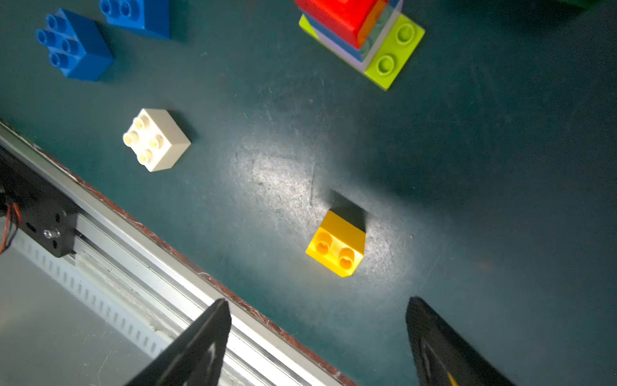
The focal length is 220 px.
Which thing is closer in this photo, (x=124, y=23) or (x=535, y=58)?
(x=535, y=58)

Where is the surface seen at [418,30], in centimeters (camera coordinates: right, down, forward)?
(5.6, -7.9, 11.5)

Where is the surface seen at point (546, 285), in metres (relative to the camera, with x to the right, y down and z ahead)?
(0.146, 0.056, 0.135)

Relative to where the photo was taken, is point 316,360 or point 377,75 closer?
point 377,75

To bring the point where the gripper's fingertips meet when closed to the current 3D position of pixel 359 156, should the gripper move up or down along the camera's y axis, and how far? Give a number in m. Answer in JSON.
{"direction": "up", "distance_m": 0.072}

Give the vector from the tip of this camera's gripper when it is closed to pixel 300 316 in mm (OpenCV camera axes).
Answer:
(-11, 53, 95)

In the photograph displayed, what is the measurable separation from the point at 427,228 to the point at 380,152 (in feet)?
0.188

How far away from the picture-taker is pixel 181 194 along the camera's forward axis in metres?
0.194

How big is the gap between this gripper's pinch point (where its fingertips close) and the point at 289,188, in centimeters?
8.9

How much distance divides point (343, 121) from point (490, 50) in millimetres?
85

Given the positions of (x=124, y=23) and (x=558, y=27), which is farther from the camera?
(x=124, y=23)

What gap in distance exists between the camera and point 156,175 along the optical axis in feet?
0.644

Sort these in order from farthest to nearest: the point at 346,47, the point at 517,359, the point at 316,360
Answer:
the point at 316,360
the point at 517,359
the point at 346,47

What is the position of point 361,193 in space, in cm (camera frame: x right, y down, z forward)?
(3.4, 0.2, 15.2)

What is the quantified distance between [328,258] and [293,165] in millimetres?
66

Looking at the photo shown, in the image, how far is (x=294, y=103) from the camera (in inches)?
5.89

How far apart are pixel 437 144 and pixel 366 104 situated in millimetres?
49

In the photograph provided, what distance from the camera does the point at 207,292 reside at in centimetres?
21.3

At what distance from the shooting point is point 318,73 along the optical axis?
0.141m

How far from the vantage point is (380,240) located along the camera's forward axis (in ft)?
0.511

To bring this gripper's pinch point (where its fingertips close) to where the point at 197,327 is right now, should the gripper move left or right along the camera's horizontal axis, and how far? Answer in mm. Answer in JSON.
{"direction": "left", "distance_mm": 42}

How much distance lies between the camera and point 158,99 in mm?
177

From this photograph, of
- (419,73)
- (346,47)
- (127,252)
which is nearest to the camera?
(346,47)

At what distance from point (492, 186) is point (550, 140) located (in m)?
0.034

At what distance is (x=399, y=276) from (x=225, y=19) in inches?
8.22

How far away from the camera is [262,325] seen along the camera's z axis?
20.5 centimetres

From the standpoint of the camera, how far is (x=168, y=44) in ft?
0.538
